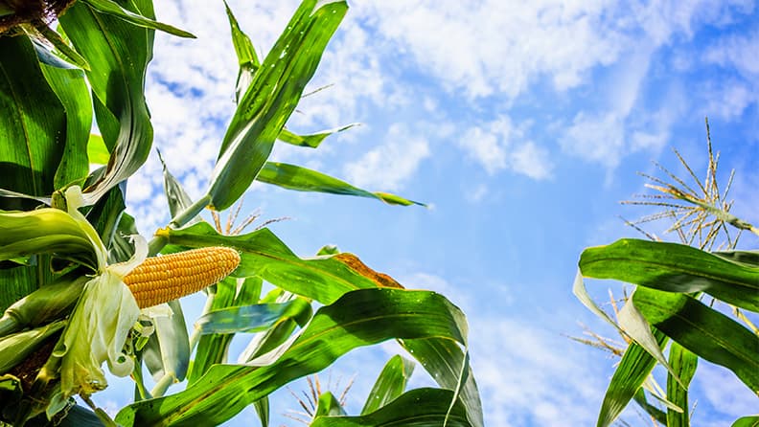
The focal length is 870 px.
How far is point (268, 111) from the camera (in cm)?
133.6
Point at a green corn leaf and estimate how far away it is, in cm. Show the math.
Position in the image: (282, 262)
Edge pixels: (159, 230), (399, 285)
Size in the image = √((399 − 159)² + (285 − 230)²) = 246 px
Physical size ≈ 36.0 cm
Depth = focal length × physical size / size in the image = 870 × 36.0 / 246 = 127.3 cm
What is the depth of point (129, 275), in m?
0.982
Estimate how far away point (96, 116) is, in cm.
125.0
